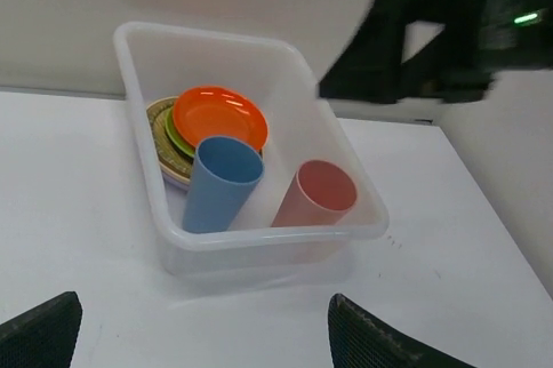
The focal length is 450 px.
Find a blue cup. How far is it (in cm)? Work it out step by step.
Pixel: (227, 168)
Endpoints: (191, 181), (250, 192)
Span in the image = √((250 − 191)² + (192 − 181)²) = 60 px
True span ≈ 7.1 cm
Distance = focal length × true span ÷ span in the image = 450 × 7.1 ÷ 60 = 53.2 cm
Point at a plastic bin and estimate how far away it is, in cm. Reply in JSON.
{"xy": [165, 60], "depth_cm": 69.0}
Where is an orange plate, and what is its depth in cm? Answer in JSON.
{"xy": [208, 111], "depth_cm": 70.2}
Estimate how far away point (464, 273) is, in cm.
75.3
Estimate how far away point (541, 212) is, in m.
0.83
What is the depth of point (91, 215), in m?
0.59
